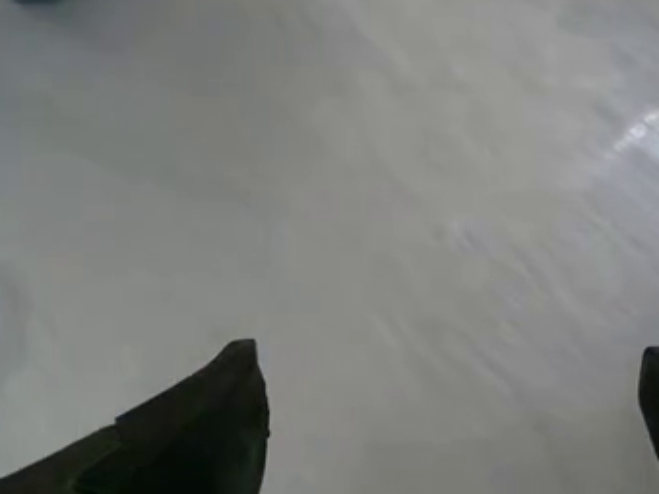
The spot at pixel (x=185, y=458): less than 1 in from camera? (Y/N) N
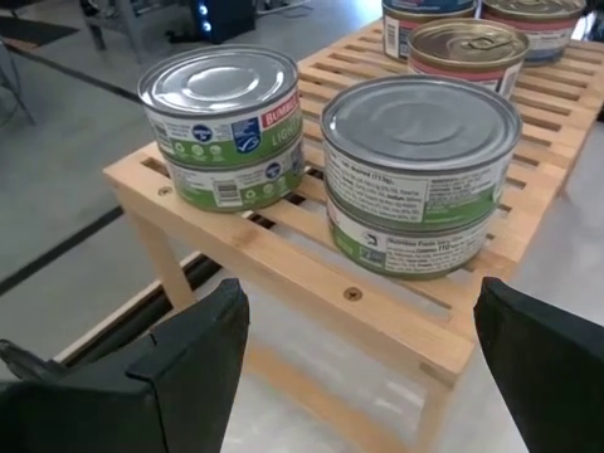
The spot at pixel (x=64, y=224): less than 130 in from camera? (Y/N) Y
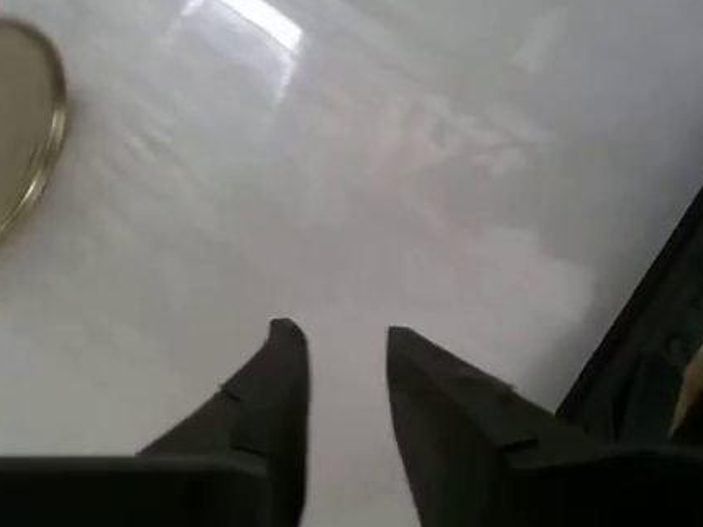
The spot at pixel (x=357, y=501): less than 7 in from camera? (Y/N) N
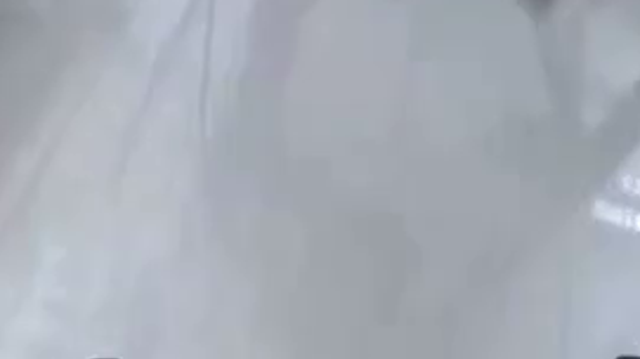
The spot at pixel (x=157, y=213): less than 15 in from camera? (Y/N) Y
